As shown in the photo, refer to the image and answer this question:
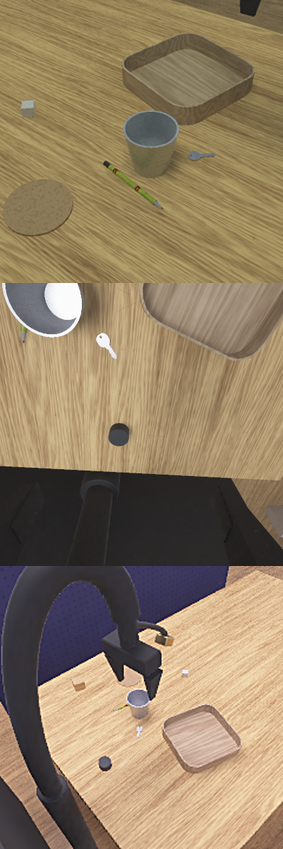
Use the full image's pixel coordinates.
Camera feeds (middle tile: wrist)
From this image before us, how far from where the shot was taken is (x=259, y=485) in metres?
1.481

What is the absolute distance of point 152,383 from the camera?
0.369m

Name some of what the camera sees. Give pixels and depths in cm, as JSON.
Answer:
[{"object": "cup", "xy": [43, 296], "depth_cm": 29.4}, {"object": "key", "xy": [106, 344], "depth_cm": 33.1}, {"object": "cap", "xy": [119, 434], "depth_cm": 39.3}, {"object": "tray", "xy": [223, 300], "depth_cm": 30.2}]

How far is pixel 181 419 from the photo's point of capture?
409mm

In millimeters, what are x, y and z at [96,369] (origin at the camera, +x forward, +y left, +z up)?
(354, 77, 96)

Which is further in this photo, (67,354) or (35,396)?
(35,396)

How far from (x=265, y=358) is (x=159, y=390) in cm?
19.9

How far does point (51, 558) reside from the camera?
47.3 cm

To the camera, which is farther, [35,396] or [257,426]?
[257,426]

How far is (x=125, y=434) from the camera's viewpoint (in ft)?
1.287

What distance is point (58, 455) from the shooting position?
44.4 cm

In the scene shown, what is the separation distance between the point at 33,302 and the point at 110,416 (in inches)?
8.18

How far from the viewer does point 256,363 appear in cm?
35.4

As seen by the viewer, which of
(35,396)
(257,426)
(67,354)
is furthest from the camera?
(257,426)

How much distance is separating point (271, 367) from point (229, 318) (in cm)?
12.5

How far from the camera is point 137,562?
479 mm

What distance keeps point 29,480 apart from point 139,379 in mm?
524

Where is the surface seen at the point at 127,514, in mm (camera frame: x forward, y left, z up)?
(587, 40, -259)
